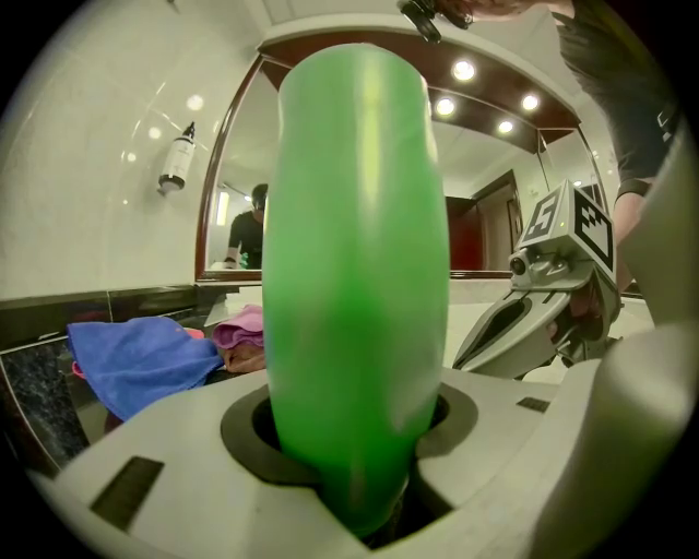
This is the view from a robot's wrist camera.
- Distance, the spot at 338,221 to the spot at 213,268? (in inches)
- 20.1 inches
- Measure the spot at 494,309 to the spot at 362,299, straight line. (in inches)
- 7.0 inches
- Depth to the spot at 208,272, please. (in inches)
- 14.9 inches
